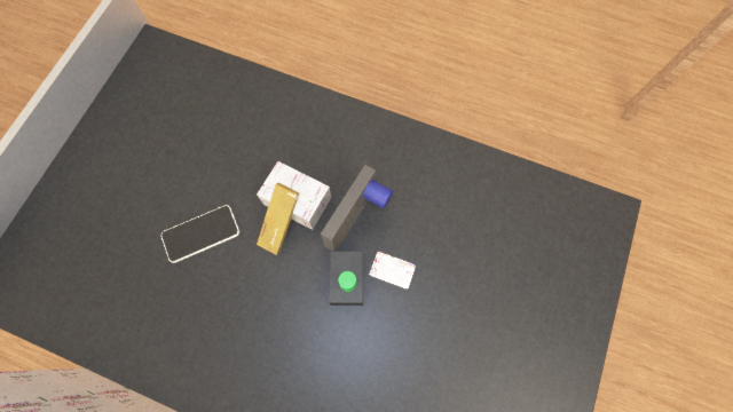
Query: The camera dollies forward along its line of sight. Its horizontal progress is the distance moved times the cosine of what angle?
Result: 72 degrees
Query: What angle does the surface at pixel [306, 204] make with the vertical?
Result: 90 degrees
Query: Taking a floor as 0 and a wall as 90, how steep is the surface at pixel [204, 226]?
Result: 0 degrees
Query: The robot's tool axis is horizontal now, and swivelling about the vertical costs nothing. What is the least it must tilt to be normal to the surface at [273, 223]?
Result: 49 degrees
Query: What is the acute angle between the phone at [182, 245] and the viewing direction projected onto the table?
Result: 65 degrees
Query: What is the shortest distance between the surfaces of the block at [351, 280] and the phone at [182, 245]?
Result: 21 cm
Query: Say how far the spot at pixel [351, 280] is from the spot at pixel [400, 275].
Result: 14 cm
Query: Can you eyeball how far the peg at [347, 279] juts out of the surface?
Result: 4 cm
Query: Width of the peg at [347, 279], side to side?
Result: 3 cm
